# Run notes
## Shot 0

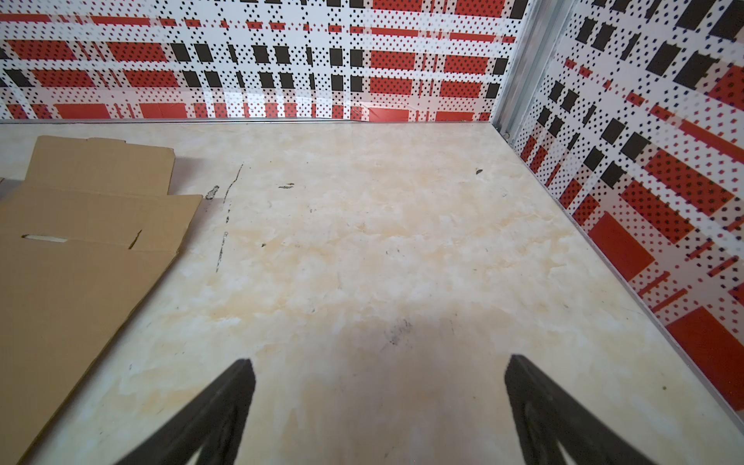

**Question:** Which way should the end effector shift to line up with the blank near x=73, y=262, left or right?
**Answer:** Left.

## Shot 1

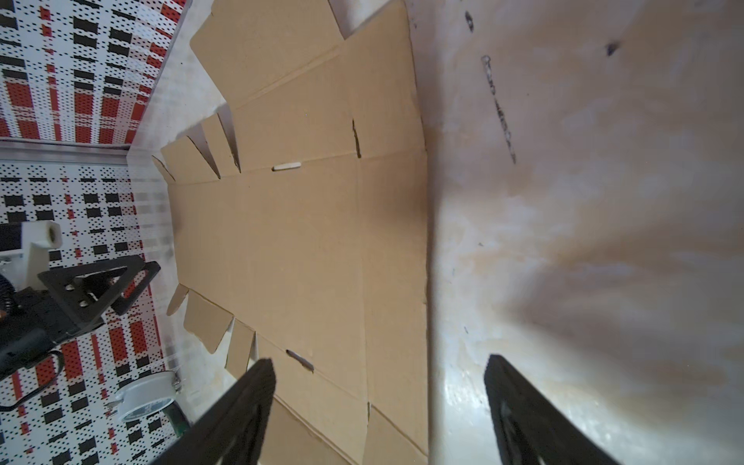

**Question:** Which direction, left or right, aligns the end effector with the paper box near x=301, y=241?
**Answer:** Left.

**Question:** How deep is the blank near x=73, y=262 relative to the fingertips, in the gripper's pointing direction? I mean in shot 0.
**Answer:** About 0.118m.

